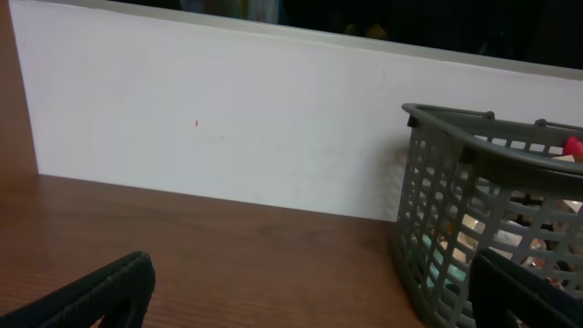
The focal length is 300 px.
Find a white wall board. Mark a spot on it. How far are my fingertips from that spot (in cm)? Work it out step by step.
Where the fingertips would meet: pixel (290, 268), depth ≈ 9.5 cm
White wall board: pixel (294, 145), depth ≈ 63.2 cm
Ahead = object depth - fingertip depth = 63.2 - 9.5 = 53.7 cm
Right of the fingertips ≈ 0.4 cm
Down from the fingertips ≈ -7.3 cm
Total distance = √(ahead² + right² + down²) = √(53.7² + 0.4² + (-7.3)²) = 54.2 cm
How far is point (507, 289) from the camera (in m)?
0.070
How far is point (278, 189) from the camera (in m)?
0.669
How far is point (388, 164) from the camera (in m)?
0.641
